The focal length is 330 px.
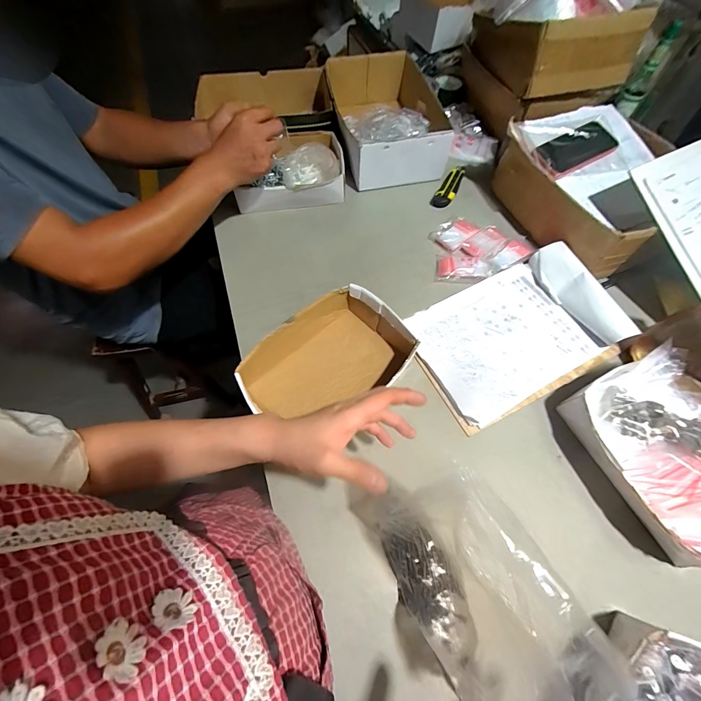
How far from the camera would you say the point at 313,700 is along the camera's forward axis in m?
0.273

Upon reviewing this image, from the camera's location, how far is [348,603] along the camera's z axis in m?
0.392

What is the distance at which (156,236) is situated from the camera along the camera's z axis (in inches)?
19.10

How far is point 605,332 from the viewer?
0.530 meters

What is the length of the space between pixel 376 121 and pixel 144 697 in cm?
86.2

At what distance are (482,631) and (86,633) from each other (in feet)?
1.267

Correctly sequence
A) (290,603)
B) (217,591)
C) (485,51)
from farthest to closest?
(485,51), (290,603), (217,591)

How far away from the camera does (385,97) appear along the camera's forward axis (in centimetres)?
77.3

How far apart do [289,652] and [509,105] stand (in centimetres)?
95.9

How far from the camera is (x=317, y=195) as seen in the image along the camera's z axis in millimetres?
659

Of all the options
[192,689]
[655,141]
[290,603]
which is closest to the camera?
[192,689]

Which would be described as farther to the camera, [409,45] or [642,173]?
[409,45]

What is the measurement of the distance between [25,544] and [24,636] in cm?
4.6

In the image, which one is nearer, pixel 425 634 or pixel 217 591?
pixel 217 591

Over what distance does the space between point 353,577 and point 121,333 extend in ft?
2.479

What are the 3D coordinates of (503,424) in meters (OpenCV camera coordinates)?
(0.228, 0.110, 0.488)

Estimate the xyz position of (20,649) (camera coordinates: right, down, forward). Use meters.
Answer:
(-0.152, 0.138, 0.151)

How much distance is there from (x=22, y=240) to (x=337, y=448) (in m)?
0.507

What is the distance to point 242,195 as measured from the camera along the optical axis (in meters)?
0.623

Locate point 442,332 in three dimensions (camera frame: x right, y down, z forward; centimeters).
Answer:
(15.5, -3.0, 55.2)

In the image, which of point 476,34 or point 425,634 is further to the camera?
point 476,34

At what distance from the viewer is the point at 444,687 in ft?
1.174

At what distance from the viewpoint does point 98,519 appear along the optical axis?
21.8cm
